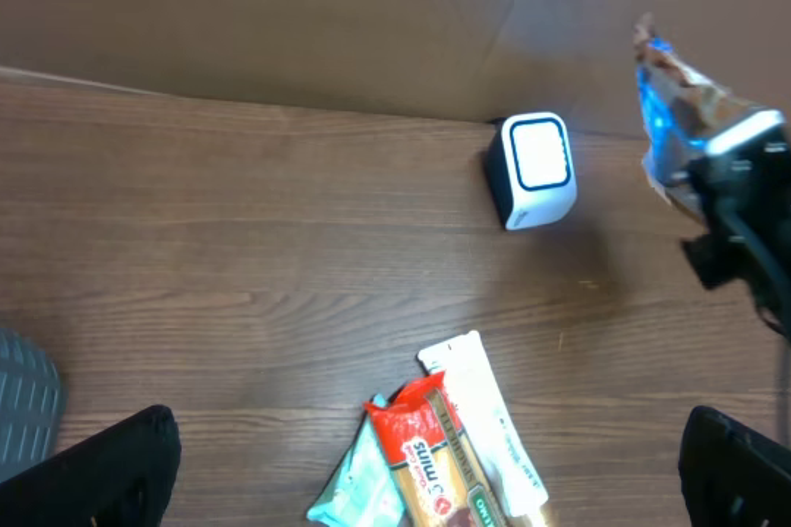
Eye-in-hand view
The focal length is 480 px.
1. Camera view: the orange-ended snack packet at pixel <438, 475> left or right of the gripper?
Right.
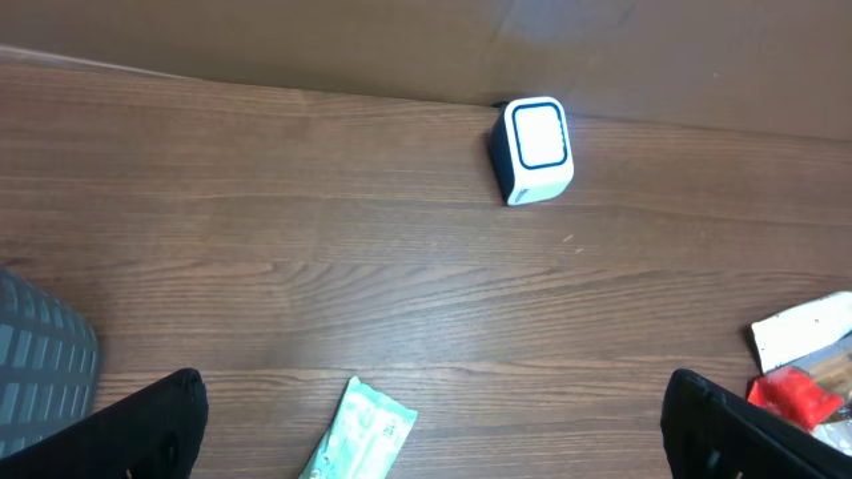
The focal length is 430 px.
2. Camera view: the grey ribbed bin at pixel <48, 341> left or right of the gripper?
Left.
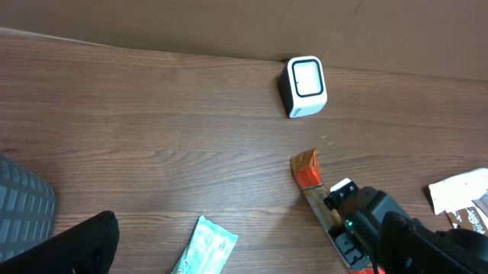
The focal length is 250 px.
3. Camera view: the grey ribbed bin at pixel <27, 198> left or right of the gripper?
Left.
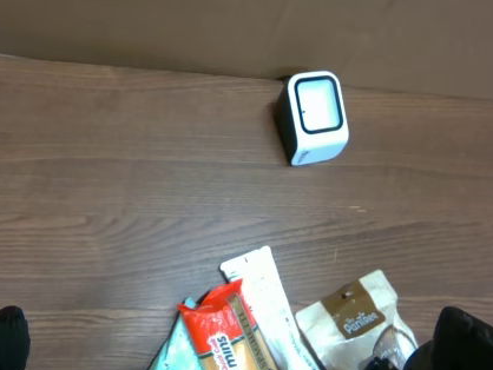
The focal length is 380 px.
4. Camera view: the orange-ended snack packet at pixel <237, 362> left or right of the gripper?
Right.
